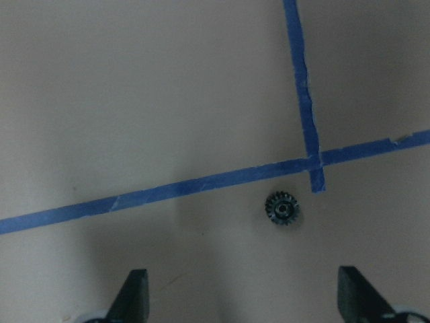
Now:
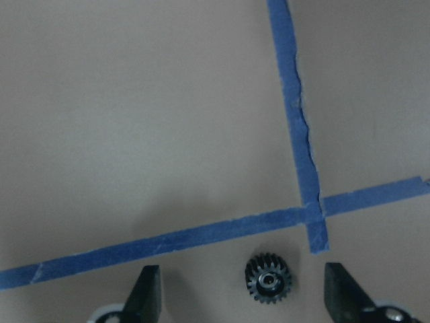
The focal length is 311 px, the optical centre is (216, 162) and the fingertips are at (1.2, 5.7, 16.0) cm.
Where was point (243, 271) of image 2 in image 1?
[264, 203]
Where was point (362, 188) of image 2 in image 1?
[349, 145]
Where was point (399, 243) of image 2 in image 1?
[375, 186]
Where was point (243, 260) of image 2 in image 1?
[264, 195]
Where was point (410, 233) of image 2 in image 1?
[382, 179]
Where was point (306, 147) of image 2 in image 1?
[310, 115]
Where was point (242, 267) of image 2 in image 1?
[263, 200]
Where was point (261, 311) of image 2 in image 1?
[278, 231]
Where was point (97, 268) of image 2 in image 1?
[159, 200]
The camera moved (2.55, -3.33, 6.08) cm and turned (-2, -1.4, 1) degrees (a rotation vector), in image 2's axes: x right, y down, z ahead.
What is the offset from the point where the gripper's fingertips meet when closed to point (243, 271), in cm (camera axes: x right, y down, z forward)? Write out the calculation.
Match in image 1: (264, 203)
Lens distortion: small
With the camera's turn undone = (264, 203) rotated by (2, 1.4, -1) degrees = (272, 191)
Disparity in y = 191 - 271 = -80 px
Pixels from centre = 191 - 162 = 29 px
Depth = (focal length · move down - pixels from centre · move ahead) / disparity = (311 · (-3.33) - 29 · 6.08) / (-80) = (-1035.63 - 176.32) / (-80) = -1211.95 / (-80) = 15.1 cm
Right of the camera = (x - centre x) · depth / focal length = (243 - 216) · 15.1 / 311 = 1.3 cm
Down from the camera = (y - centre y) · depth / focal length = (271 - 162) · 15.1 / 311 = 5.3 cm
From the fingertips = (right, down, depth) - fingertips = (1.3, 5.3, 15.1) - (1.2, 5.7, 16.0) = (0.1, -0.4, -0.9) cm
Is that point where the fingertips would close? yes
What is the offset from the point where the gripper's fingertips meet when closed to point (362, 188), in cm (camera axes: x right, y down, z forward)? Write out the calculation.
Match in image 1: (349, 145)
Lens distortion: small
With the camera's turn undone = (349, 145) rotated by (2, 1.4, -1) degrees = (358, 131)
Disparity in y = 131 - 188 = -57 px
Pixels from centre = 131 - 162 = -31 px
Depth = (focal length · move down - pixels from centre · move ahead) / disparity = (311 · (-3.33) - (-31) · 6.08) / (-57) = (-1035.63 - (-188.48)) / (-57) = -847.15 / (-57) = 14.9 cm
Right of the camera = (x - centre x) · depth / focal length = (362 - 216) · 14.9 / 311 = 7.0 cm
Down from the camera = (y - centre y) · depth / focal length = (188 - 162) · 14.9 / 311 = 1.2 cm
From the fingertips = (right, down, depth) - fingertips = (7.0, 1.2, 14.9) - (1.2, 5.7, 16.0) = (5.8, -4.5, -1.1) cm
Is that point where the fingertips would close? no
